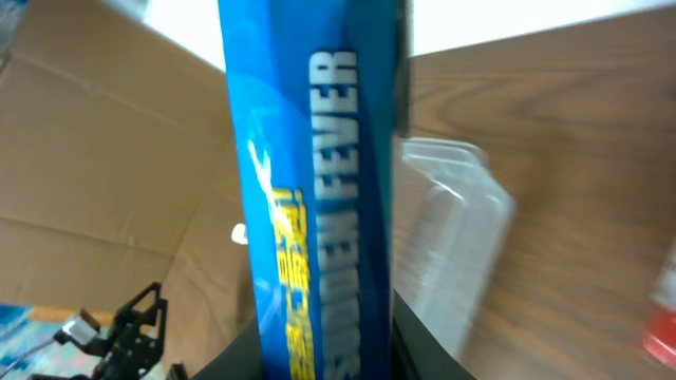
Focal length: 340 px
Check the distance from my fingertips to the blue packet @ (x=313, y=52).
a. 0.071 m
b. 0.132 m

a

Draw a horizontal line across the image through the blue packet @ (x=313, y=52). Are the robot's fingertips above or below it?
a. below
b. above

a

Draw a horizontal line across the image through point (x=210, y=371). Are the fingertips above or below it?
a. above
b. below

a

